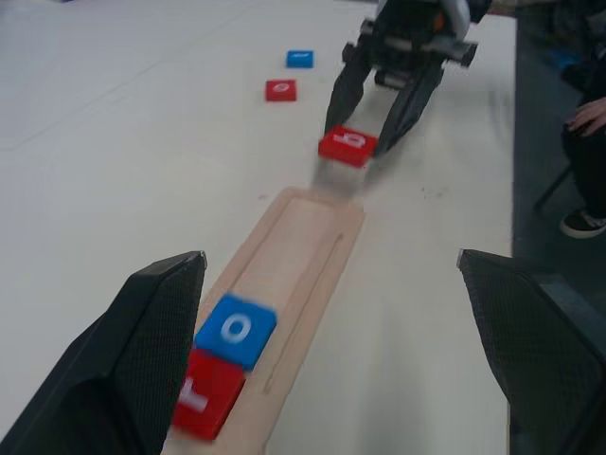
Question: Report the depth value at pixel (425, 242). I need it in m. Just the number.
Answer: 0.230

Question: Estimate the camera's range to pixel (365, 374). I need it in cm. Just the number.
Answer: 17.2

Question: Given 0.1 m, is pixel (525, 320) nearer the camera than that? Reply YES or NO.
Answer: YES.

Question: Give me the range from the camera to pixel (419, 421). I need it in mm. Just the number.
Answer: 158

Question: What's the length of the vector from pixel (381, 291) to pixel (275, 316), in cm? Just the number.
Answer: 6.1

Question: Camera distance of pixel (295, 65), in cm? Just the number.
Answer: 42.0

